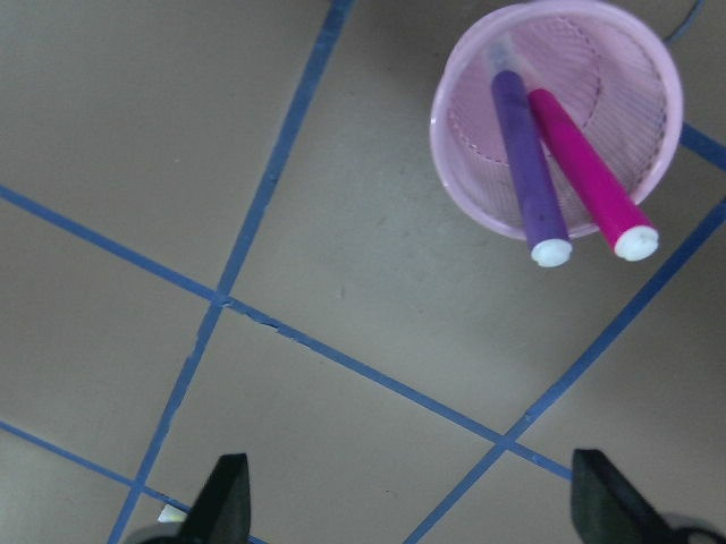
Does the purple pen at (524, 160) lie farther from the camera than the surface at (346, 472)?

Nope

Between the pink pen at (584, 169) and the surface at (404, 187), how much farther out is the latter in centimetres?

Approximately 13.3 centimeters

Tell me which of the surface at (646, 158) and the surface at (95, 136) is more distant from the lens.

The surface at (95, 136)

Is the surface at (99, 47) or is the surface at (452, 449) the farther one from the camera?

The surface at (452, 449)

